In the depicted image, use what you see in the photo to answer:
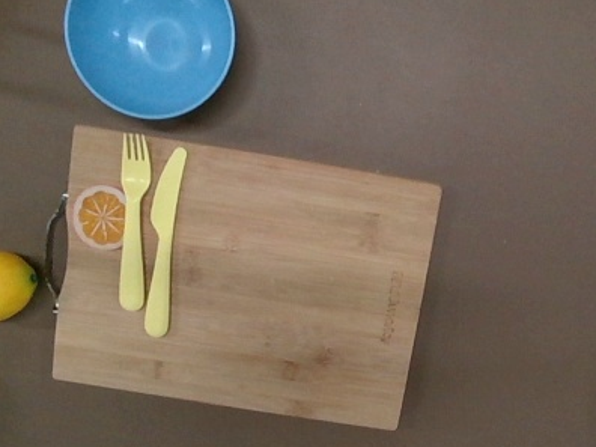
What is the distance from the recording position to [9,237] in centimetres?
56.6

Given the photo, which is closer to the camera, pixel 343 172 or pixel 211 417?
pixel 343 172

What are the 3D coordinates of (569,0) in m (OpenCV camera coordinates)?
(0.240, -0.198, 0.497)

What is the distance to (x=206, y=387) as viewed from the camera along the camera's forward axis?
556 mm

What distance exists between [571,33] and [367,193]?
0.757ft

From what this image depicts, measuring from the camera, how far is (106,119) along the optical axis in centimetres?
54.5

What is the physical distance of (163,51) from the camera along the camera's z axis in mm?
524

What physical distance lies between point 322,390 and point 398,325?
0.09 meters

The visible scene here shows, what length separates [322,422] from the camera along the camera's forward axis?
55.9 cm

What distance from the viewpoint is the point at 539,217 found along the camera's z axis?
52.0cm

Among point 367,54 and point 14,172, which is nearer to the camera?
point 367,54

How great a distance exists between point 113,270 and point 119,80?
0.17 m

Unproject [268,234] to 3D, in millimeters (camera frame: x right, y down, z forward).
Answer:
(-25, 10, 533)

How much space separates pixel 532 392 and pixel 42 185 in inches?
19.58

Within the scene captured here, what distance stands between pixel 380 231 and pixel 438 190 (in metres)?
0.06

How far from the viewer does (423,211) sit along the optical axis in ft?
1.70

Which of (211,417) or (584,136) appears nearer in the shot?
(584,136)

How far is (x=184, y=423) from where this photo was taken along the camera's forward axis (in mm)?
571

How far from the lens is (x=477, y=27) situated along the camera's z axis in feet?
1.66

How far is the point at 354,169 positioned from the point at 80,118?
0.25m

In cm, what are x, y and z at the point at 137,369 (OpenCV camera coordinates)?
(-14.8, 13.7, 55.8)
